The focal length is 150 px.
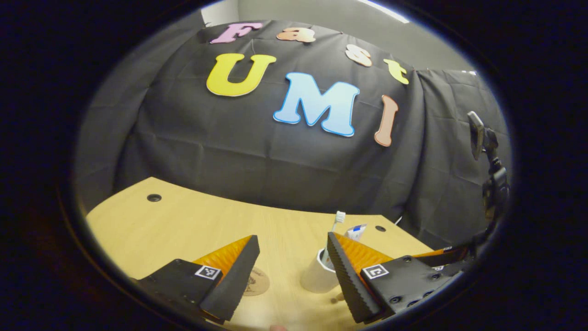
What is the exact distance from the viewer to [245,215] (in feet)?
1.41

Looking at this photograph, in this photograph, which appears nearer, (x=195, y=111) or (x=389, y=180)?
(x=195, y=111)

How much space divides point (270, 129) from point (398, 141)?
76.9 cm

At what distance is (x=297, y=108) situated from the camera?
643 mm

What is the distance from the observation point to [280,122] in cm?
64.2

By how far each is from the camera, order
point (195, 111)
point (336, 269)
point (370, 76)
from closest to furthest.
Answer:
point (336, 269) < point (195, 111) < point (370, 76)

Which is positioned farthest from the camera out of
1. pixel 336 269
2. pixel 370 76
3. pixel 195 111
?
pixel 370 76

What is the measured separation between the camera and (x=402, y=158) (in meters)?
0.77

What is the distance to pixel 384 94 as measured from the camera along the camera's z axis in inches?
26.83

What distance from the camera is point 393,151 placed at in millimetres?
752

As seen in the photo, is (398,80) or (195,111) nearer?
(195,111)

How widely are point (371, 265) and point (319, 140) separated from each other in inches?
25.80

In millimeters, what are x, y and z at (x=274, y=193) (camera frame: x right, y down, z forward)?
(-97, 135, 693)

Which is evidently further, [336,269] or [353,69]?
[353,69]

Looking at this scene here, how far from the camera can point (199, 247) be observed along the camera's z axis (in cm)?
22.0

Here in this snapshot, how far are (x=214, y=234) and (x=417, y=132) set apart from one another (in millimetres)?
1287

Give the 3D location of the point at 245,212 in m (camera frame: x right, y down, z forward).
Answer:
(-0.165, 0.166, 0.455)

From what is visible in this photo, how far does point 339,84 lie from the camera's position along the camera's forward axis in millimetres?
642

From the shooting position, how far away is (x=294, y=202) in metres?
0.72

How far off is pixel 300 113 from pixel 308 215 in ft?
1.69

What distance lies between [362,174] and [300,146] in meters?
0.38

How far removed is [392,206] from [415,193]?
19.2 centimetres

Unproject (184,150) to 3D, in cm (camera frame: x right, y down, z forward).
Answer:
(-54.4, -10.4, 57.5)
